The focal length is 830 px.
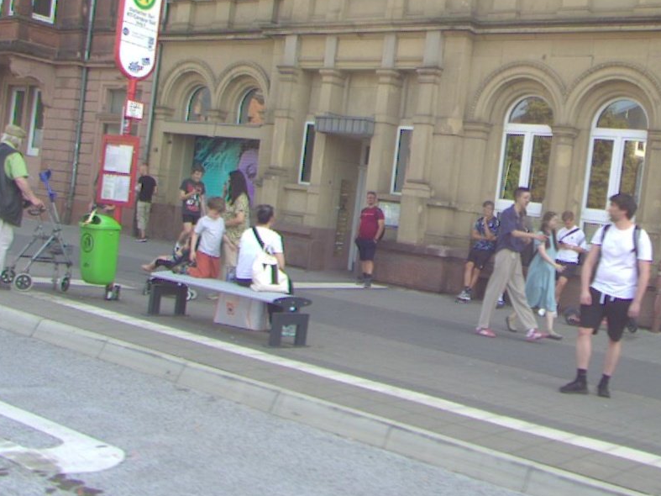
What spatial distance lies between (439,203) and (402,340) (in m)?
6.06

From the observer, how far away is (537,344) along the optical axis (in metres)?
9.99

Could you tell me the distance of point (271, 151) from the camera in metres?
18.2

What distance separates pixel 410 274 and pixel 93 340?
8.73 meters

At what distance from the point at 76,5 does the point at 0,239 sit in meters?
15.5

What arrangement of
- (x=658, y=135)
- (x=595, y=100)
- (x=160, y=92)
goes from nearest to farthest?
(x=658, y=135), (x=595, y=100), (x=160, y=92)

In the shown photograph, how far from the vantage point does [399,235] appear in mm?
15474

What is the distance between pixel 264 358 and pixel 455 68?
941cm

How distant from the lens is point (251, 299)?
25.8 ft

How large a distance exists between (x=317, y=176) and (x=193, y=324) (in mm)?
8789

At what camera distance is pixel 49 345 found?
7578 mm

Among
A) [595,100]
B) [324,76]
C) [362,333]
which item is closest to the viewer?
[362,333]

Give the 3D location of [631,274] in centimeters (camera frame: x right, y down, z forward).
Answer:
(265, 23, 699)

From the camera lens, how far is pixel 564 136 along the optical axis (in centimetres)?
1379

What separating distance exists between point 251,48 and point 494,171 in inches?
275

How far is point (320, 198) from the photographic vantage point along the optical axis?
17184 millimetres

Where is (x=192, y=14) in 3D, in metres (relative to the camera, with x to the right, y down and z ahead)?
(-3.18, -5.36, 20.77)

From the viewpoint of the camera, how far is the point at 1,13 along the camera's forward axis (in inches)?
940

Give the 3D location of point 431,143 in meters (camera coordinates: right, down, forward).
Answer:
(1.88, -1.87, 15.33)

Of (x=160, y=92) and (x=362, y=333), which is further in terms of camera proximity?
(x=160, y=92)

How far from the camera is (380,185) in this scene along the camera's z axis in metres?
16.1

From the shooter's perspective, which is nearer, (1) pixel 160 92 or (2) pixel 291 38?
(2) pixel 291 38

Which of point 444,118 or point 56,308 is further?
point 444,118
